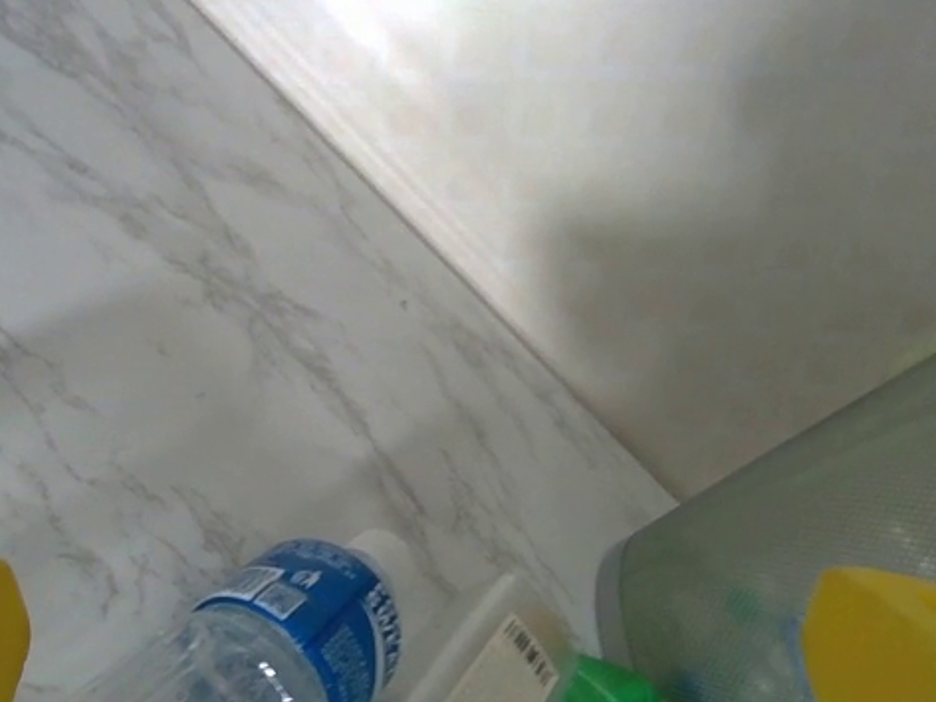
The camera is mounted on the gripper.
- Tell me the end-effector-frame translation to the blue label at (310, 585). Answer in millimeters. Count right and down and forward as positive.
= -34, 113, 113
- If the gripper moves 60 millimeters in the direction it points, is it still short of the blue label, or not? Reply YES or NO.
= YES
